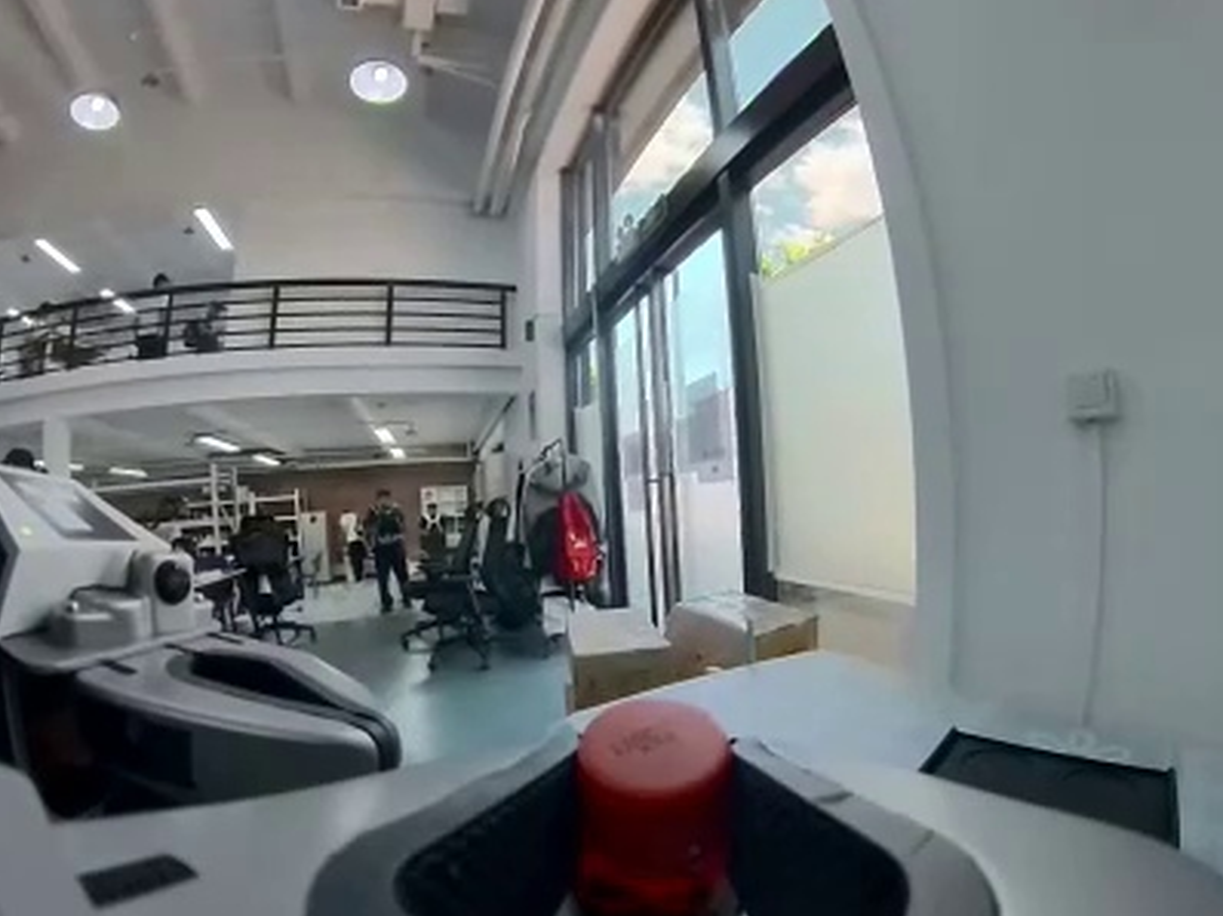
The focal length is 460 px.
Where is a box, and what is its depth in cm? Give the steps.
Location: (619, 659)
Edges: (570, 660), (671, 660)
Apparent size = 671 - 570 = 101 px
Real size: about 28.3 cm
Distance from the camera = focal length * real size / apparent size = 460 * 28.3 / 101 = 128.9 cm
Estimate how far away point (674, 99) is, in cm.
240.7
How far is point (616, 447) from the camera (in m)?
3.366
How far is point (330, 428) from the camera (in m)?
4.708
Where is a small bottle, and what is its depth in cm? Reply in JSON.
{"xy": [652, 766], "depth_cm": 8.5}
